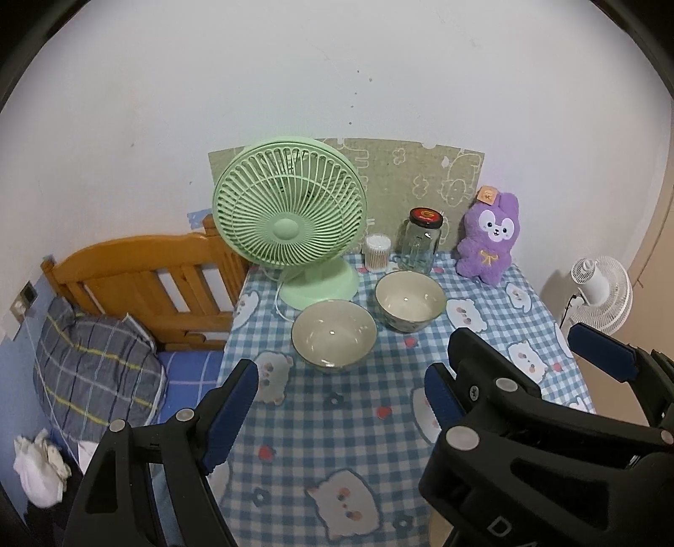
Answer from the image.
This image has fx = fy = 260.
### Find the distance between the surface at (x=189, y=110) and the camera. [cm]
35.3 cm

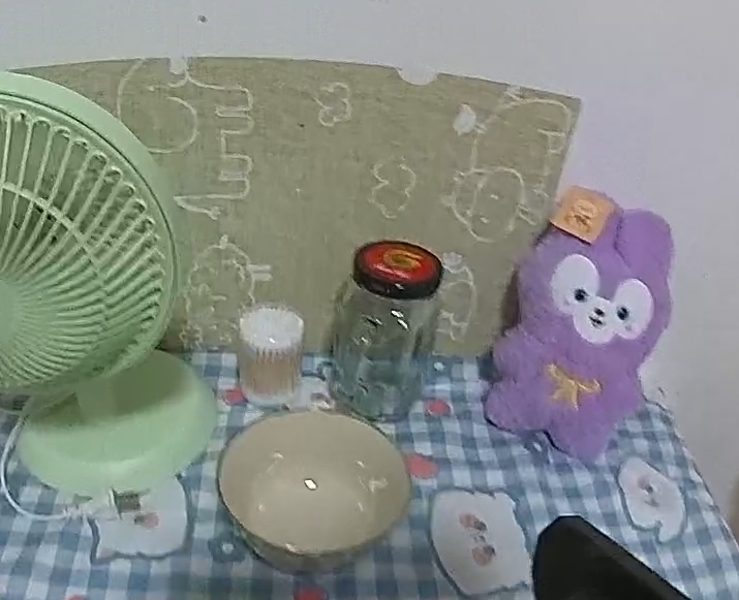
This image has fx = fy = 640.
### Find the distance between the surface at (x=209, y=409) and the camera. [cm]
51.8 cm

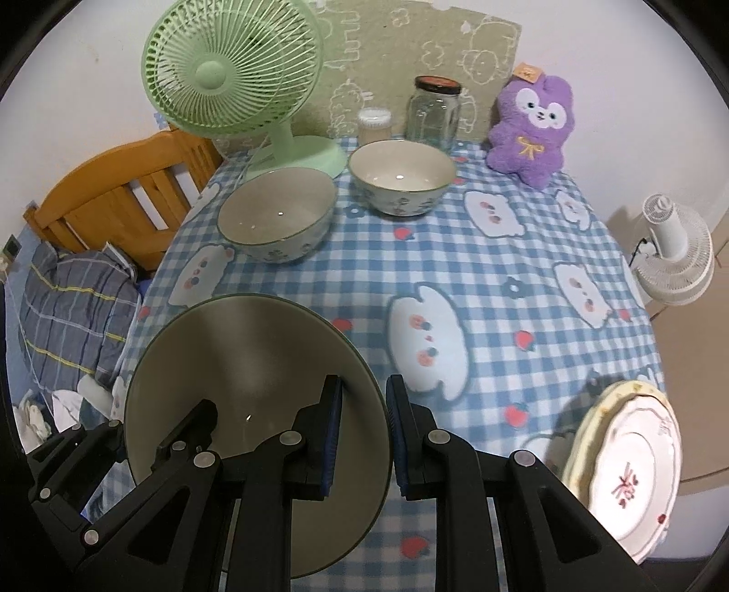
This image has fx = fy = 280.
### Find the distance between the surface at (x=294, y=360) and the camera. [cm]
13.5 cm

